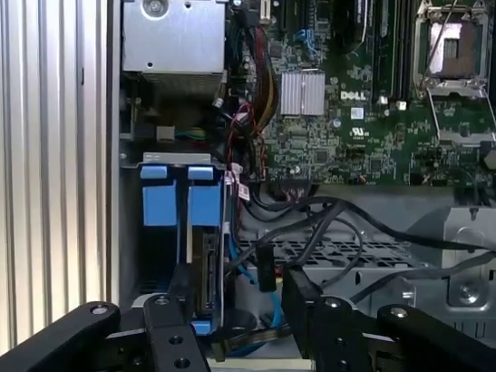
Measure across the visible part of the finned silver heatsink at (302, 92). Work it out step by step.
Actual size ≈ 4.2 cm
Opposite edges: (302, 72), (302, 114)
Apparent size = 114 - 72 = 42 px
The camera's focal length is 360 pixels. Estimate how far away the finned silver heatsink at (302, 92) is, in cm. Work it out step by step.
Depth = focal length × actual size / apparent size = 360 × 4.2 / 42 = 36.0 cm
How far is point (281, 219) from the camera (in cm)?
37.8
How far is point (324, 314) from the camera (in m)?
0.108
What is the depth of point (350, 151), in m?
0.371
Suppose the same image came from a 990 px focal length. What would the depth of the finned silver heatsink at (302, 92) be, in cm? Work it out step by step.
Depth = focal length × actual size / apparent size = 990 × 4.2 / 42 = 99.0 cm
